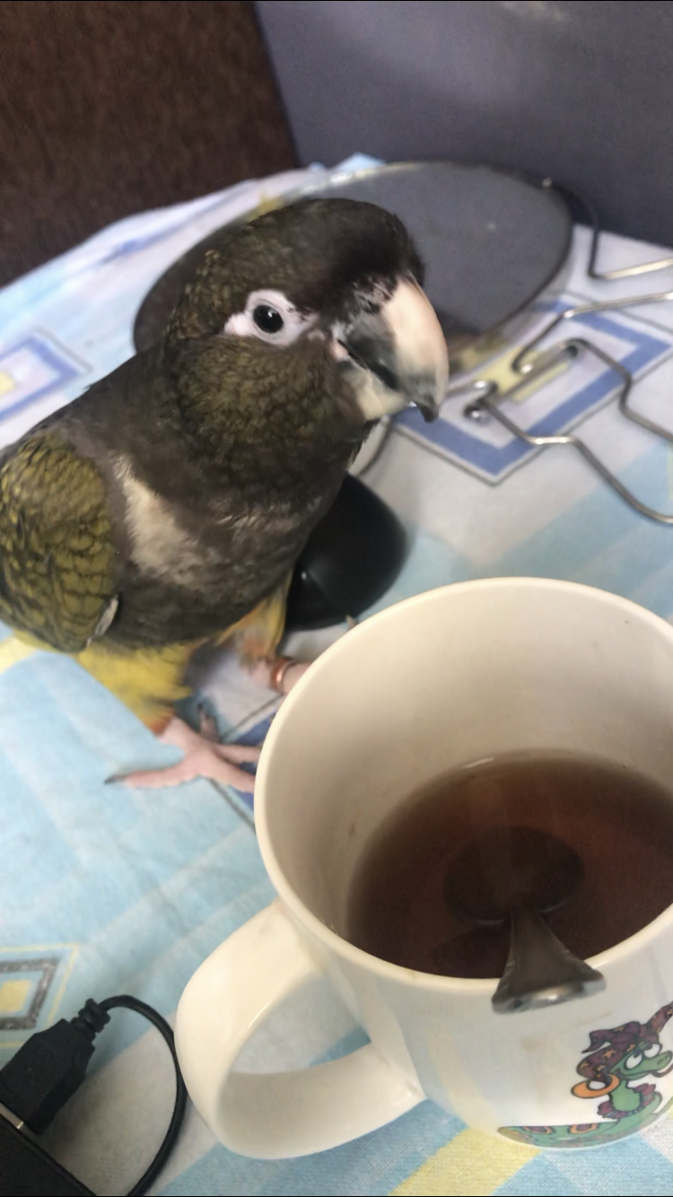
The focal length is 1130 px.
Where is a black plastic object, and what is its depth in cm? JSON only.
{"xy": [346, 560], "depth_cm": 33.7}
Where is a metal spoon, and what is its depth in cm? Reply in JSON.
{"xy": [521, 902], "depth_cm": 21.4}
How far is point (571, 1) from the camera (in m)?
0.351
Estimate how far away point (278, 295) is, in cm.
24.2
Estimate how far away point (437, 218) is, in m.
0.425
